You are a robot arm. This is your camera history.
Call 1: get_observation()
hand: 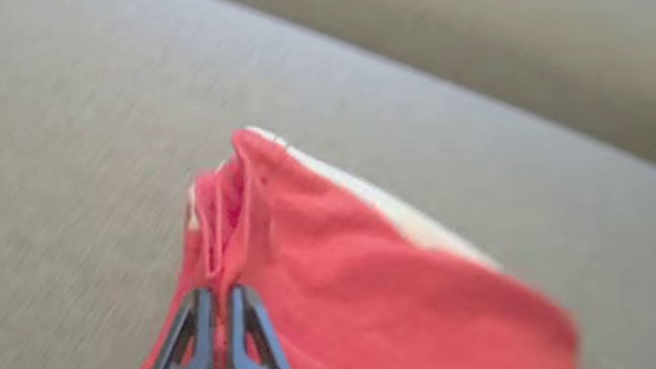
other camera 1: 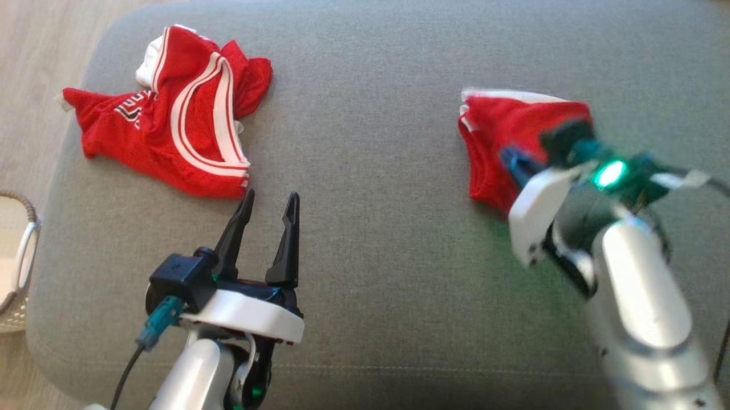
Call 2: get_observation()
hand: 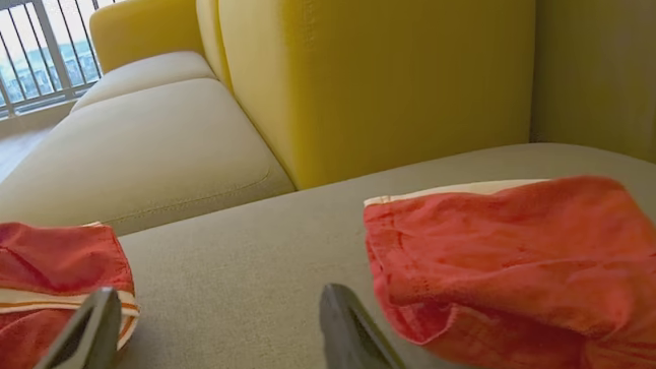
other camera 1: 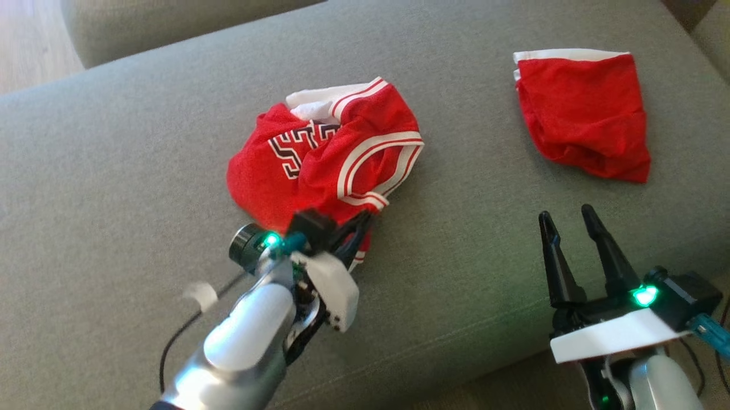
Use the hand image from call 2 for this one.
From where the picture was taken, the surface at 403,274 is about 25.0 cm away.
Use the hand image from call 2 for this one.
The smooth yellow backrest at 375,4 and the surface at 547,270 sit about 47.7 cm from each other.
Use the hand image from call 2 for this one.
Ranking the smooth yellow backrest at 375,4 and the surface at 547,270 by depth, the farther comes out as the smooth yellow backrest at 375,4.
